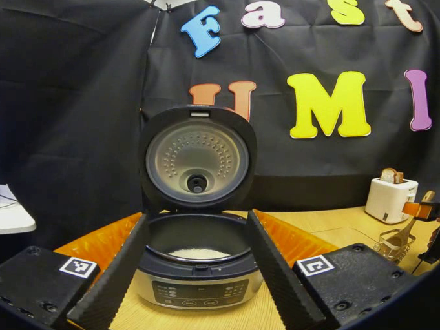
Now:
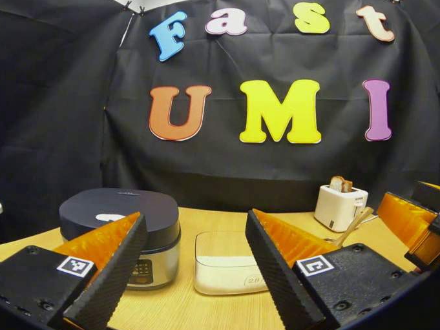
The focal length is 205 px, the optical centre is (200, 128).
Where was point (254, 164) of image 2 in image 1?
[306, 160]
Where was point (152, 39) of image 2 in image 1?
[185, 36]
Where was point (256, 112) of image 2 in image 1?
[305, 106]
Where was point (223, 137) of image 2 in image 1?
[272, 134]
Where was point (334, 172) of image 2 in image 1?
[384, 164]
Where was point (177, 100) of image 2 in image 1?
[219, 97]
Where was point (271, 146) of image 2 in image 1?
[322, 141]
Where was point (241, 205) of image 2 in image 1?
[294, 204]
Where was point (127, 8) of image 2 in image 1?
[153, 5]
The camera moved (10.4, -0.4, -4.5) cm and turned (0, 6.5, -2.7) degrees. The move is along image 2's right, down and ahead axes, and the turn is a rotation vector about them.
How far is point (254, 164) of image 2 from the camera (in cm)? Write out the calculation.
Same point in image 1: (306, 160)
Lens distortion: too large to triangulate
Depth ≈ 78.6 cm
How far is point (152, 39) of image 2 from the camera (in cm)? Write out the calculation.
Same point in image 1: (185, 36)
Lens distortion: too large to triangulate
Depth ≈ 110.0 cm
